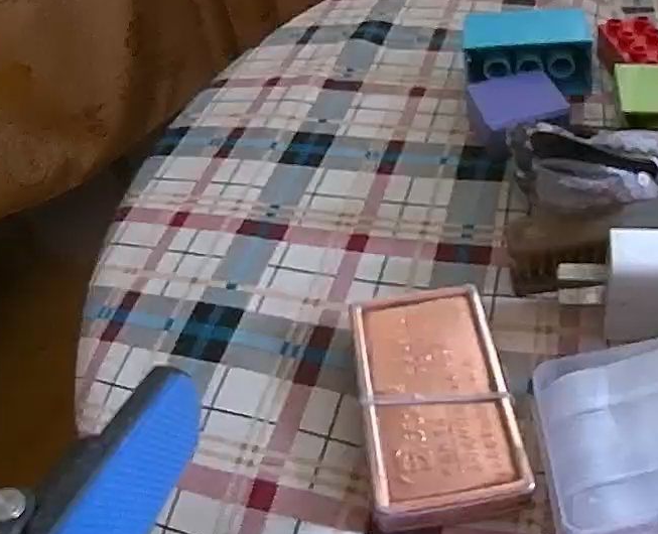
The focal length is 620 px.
Can you measure the crumpled grey pouch at (602, 167) to the copper-coloured tin at (440, 419)? Answer: 10.3 centimeters
what is distance between the point at (78, 280) and the point at (561, 304) Answer: 120.6 centimeters
Estimate how far from the lens the point at (78, 280) is. Answer: 123.7 centimeters
Note to self: check how much farther the point at (202, 196) is from the camera than the copper-coloured tin at (440, 419). Answer: 10.9 centimeters
From the camera's point of view, which is nearer: the crumpled grey pouch at (602, 167) or the point at (441, 173)? Answer: the crumpled grey pouch at (602, 167)
